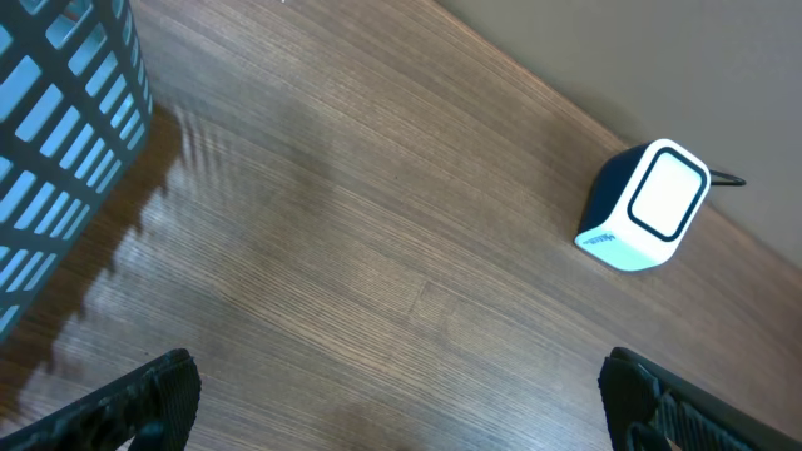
### How much should the end effector move right or left, up or down, and forward or back to get to the blue-grey slatted basket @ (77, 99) (millimeters)?
left 163 mm; up 41 mm; forward 138 mm

